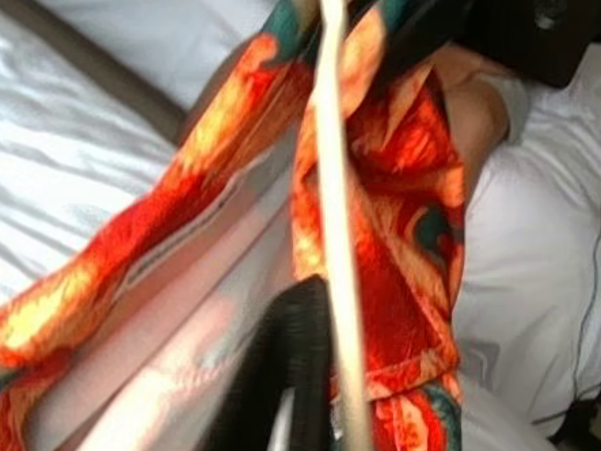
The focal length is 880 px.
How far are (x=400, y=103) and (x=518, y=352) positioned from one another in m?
1.283

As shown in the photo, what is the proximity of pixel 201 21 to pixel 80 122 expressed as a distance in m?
0.917

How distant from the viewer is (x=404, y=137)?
0.748ft

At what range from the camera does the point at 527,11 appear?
0.822 ft

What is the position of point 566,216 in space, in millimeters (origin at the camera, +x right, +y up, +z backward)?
(441, 14, -1417)

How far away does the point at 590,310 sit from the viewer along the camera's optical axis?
139.1 cm

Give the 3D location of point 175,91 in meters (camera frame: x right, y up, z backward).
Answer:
(-0.237, 0.255, -1.790)

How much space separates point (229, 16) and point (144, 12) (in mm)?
181

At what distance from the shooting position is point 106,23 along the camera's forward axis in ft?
6.045

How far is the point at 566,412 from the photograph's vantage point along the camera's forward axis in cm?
149.7

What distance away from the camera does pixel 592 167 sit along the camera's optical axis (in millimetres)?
1502

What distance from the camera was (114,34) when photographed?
1.838m

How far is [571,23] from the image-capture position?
247 mm

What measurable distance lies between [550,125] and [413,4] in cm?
147.9

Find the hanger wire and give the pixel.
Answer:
(339, 245)
